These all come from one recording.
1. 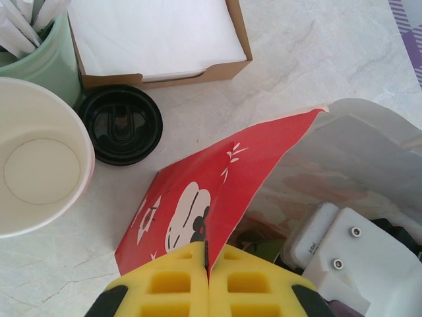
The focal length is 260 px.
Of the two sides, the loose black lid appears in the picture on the left.
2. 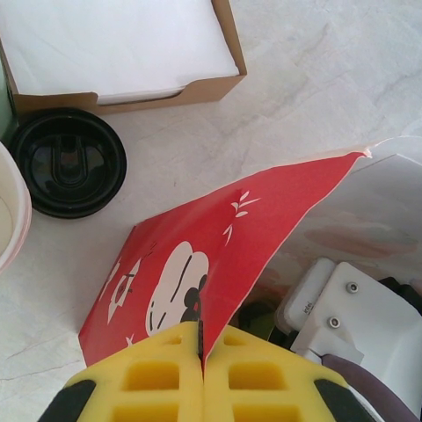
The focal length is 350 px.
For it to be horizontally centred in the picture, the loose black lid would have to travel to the right.
